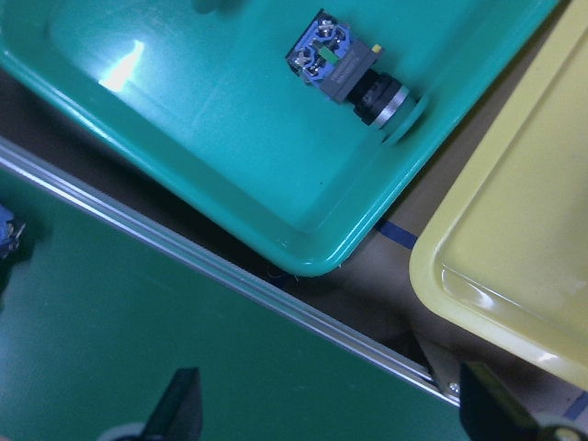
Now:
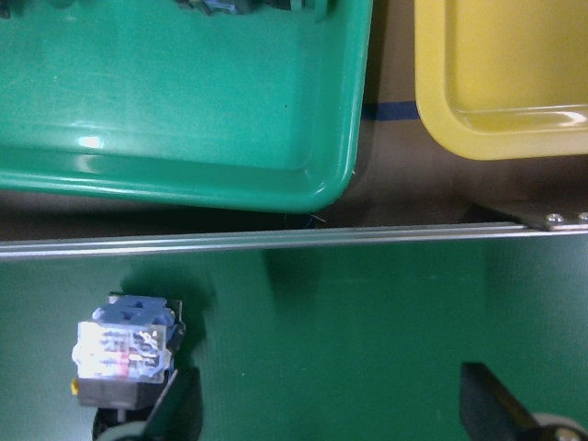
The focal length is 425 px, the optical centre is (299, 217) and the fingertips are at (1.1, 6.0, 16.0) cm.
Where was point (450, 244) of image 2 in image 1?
[363, 363]
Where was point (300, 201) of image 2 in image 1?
[289, 264]
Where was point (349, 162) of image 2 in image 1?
[341, 257]
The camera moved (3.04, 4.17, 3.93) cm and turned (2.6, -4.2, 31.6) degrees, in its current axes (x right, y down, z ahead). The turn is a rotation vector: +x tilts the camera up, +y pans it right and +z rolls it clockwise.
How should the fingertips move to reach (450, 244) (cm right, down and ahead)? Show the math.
In image 1: (363, 363)
Lens distortion: small
With the camera's turn undone = (363, 363) rotated by (-2.6, 4.2, -31.6) degrees = (470, 321)
Parallax in y = 321 - 244 = 77 px
Pixels from centre = 321 - 217 = 104 px
Depth = (focal length · move down - pixels from centre · move ahead) / parallax = (425 · 4.17 - 104 · 3.93) / 77 = (1772.25 - 408.72) / 77 = 1363.53 / 77 = 17.7 cm
Right of the camera = (x - centre x) · depth / focal length = (450 - 299) · 17.7 / 425 = 6.3 cm
Down from the camera = (y - centre y) · depth / focal length = (244 - 217) · 17.7 / 425 = 1.1 cm
From the fingertips = (right, down, depth) - fingertips = (6.3, 1.1, 17.7) - (1.1, 6.0, 16.0) = (5.2, -4.9, 1.7) cm
Would closing now pinch that exact spot? no
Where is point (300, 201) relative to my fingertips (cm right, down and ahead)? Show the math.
In image 1: (289, 264)
Lens distortion: small
With the camera's turn undone = (289, 264) rotated by (-2.6, 4.2, -31.6) degrees = (350, 273)
Parallax in y = 273 - 201 = 72 px
Pixels from centre = 273 - 217 = 56 px
Depth = (focal length · move down - pixels from centre · move ahead) / parallax = (425 · 4.17 - 56 · 3.93) / 72 = (1772.25 - 220.08) / 72 = 1552.17 / 72 = 21.6 cm
Right of the camera = (x - centre x) · depth / focal length = (300 - 299) · 21.6 / 425 = 0.1 cm
Down from the camera = (y - centre y) · depth / focal length = (201 - 217) · 21.6 / 425 = -0.8 cm
From the fingertips = (right, down, depth) - fingertips = (0.1, -0.8, 21.6) - (1.1, 6.0, 16.0) = (-1.0, -6.8, 5.6) cm
Would closing now pinch that exact spot? no
